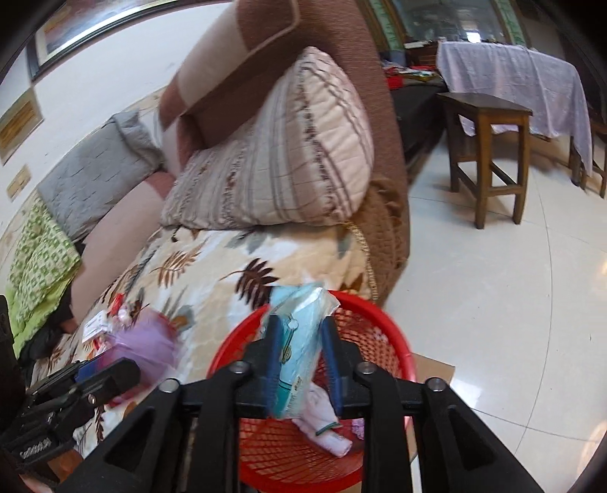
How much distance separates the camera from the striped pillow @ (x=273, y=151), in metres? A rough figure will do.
0.33 metres.
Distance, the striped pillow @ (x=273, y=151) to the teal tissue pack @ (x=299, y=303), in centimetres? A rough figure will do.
29 centimetres.
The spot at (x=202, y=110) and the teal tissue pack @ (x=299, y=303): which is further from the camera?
The spot at (x=202, y=110).
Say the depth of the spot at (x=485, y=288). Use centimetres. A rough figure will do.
56 centimetres.
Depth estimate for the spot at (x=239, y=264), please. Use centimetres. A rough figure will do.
36 centimetres.
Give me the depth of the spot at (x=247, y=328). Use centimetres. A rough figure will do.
26 centimetres.
